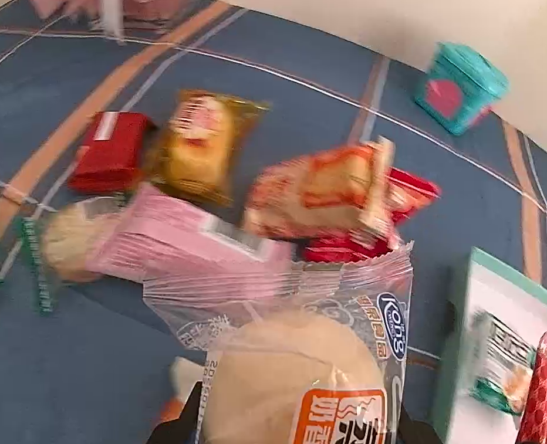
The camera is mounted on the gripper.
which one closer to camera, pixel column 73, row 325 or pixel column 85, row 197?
pixel column 73, row 325
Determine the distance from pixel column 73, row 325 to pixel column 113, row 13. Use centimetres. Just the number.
28.1
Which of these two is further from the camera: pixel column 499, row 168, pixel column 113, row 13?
pixel column 499, row 168
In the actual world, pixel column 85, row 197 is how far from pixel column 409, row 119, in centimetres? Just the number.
30.7
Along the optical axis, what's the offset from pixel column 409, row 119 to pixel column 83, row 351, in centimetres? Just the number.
-17.9
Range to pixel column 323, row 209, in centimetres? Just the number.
19.2
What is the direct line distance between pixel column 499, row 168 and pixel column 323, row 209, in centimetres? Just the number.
28.3
